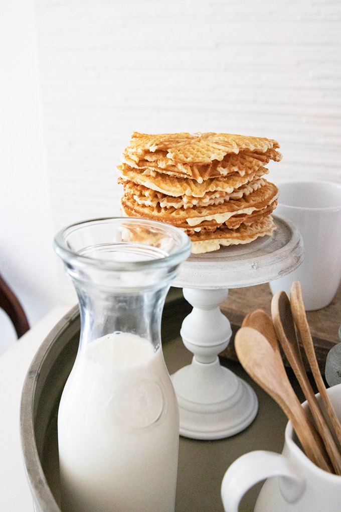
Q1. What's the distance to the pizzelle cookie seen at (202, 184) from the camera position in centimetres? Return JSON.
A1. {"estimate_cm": 59.9}

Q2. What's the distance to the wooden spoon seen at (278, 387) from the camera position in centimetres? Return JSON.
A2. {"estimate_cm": 44.3}

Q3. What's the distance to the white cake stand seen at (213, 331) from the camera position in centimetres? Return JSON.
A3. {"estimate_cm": 66.5}

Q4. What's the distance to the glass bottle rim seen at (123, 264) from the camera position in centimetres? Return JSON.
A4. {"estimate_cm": 43.1}

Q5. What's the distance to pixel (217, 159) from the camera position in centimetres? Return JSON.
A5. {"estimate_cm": 60.0}

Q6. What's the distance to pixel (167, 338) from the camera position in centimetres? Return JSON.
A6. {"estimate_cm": 79.8}

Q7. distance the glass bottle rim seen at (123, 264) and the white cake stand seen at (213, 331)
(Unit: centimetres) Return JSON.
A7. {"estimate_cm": 25.4}

